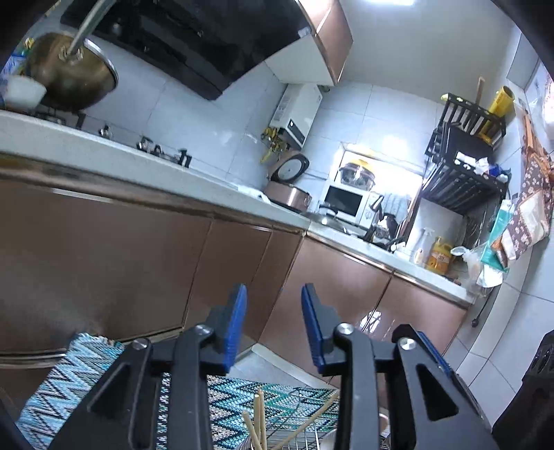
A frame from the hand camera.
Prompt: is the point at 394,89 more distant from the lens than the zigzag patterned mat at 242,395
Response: Yes.

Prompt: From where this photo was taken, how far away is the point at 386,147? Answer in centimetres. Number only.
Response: 136.5

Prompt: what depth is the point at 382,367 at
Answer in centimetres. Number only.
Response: 7.0

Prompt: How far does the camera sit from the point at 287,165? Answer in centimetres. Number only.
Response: 146.4

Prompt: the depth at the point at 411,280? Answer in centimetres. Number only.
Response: 76.3

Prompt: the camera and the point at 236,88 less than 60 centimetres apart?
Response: No.

